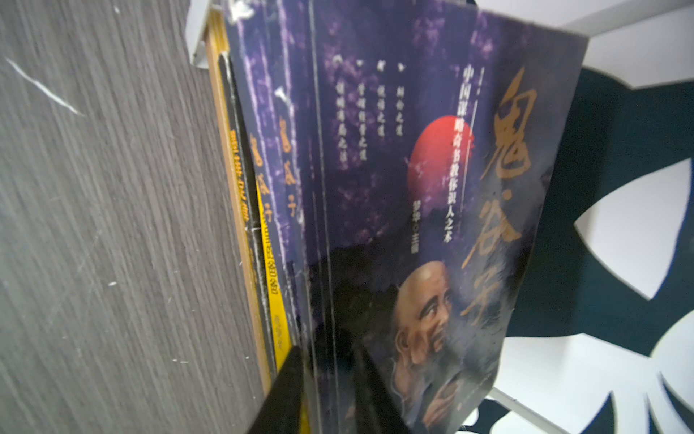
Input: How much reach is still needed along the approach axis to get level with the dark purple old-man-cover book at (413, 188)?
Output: 0.016 metres
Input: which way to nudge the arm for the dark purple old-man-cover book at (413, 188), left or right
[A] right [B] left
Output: [A] right
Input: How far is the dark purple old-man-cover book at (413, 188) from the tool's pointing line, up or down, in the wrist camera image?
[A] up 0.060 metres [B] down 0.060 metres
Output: [A] up 0.060 metres
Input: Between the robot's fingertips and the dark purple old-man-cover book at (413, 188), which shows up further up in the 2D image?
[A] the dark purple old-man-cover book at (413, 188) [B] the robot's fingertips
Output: [A] the dark purple old-man-cover book at (413, 188)
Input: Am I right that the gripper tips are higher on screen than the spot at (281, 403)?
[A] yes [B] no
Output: [A] yes
